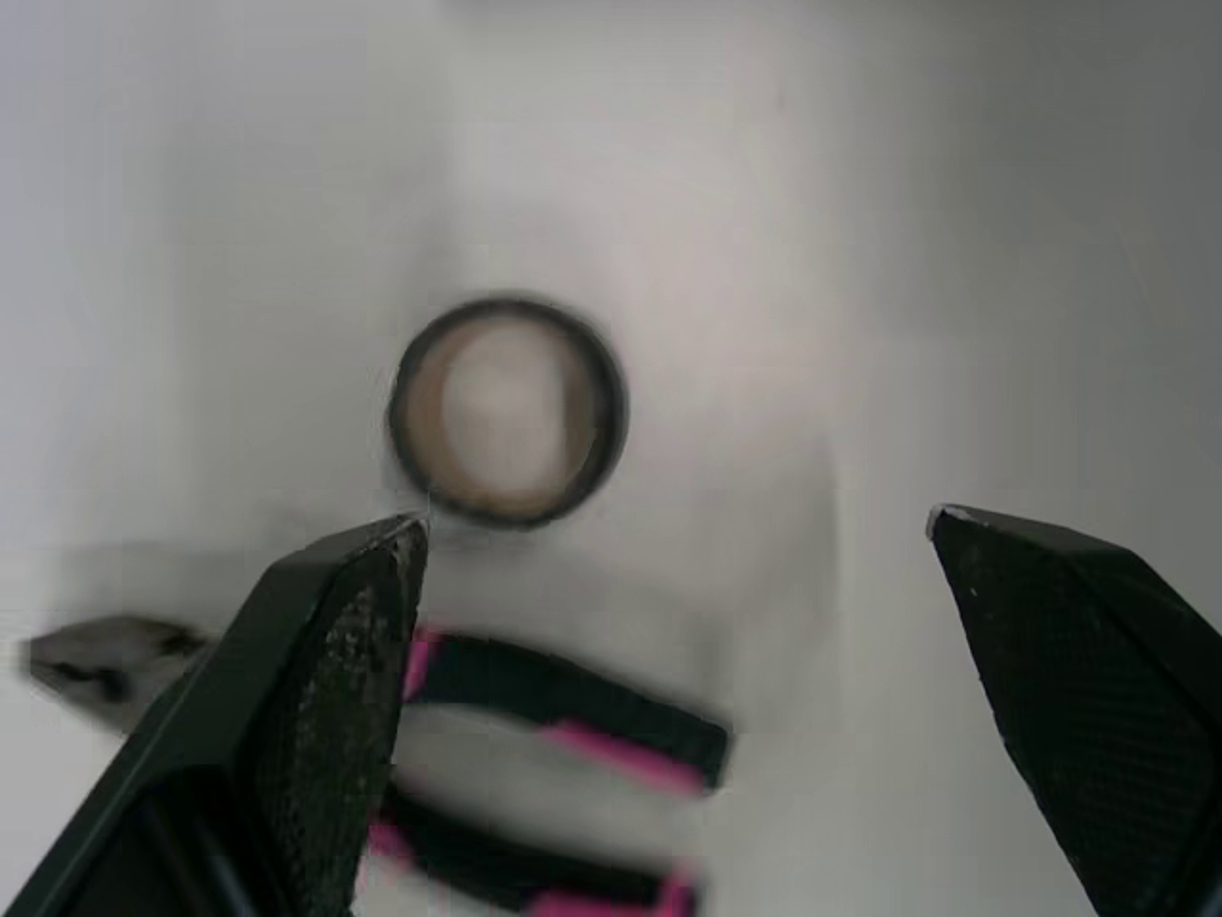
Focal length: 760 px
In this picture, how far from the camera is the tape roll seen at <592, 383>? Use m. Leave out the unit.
0.125
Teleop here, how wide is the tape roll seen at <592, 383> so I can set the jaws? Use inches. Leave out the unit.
1.7
